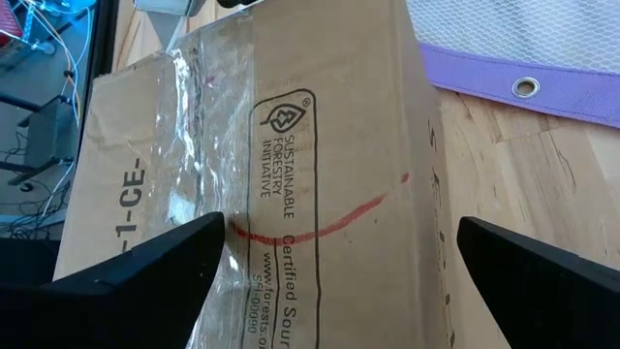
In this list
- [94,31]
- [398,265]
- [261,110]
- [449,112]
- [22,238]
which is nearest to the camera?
[398,265]

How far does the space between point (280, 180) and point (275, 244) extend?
0.79 inches

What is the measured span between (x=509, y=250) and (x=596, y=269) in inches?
0.68

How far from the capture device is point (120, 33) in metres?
0.441

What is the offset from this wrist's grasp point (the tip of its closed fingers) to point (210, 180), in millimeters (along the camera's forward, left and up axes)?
(3, 47, 18)

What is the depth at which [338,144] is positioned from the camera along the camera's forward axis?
3.68 inches

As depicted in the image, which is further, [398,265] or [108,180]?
[108,180]

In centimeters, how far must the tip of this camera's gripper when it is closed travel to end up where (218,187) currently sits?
4.6

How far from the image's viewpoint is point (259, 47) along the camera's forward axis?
11.5 cm

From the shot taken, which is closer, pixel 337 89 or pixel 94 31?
pixel 337 89

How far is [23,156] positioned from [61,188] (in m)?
0.543

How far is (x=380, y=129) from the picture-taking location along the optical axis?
0.088 meters

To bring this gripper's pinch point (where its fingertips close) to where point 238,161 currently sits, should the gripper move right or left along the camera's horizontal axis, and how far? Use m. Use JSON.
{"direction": "left", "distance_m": 0.036}

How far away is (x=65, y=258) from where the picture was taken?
14.0 centimetres

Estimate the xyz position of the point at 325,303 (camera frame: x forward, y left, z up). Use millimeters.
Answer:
(87, -3, -35)

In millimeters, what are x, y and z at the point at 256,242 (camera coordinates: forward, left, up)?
(100, 18, -21)

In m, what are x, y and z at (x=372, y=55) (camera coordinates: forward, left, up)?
(0.094, -0.018, 0.037)

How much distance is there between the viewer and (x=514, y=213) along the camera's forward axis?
153mm

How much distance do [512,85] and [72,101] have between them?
10.440 feet

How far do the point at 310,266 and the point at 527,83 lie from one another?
15.0 centimetres

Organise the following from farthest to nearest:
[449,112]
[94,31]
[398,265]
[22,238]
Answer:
[22,238], [94,31], [449,112], [398,265]

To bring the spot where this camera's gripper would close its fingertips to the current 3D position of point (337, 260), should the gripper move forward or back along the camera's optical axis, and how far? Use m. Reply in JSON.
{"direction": "back", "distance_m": 0.023}

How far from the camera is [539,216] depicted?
0.148 metres

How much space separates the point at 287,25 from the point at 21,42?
157.04 inches

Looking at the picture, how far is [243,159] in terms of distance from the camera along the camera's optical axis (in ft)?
0.355

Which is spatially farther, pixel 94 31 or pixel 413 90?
pixel 94 31

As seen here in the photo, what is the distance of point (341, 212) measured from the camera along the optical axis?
0.293 feet
